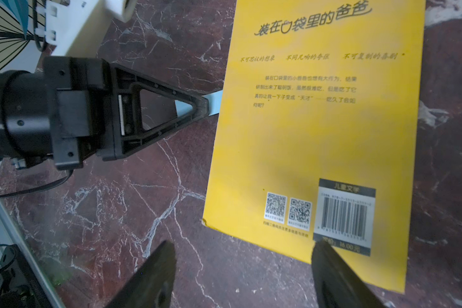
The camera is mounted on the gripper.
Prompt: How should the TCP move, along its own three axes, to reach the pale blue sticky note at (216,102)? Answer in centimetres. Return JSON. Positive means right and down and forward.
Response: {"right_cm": -2.7, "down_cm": -1.7, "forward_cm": 13.2}

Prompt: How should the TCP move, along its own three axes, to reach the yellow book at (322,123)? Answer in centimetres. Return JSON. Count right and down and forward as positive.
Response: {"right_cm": 5.6, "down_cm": -2.3, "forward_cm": 7.7}

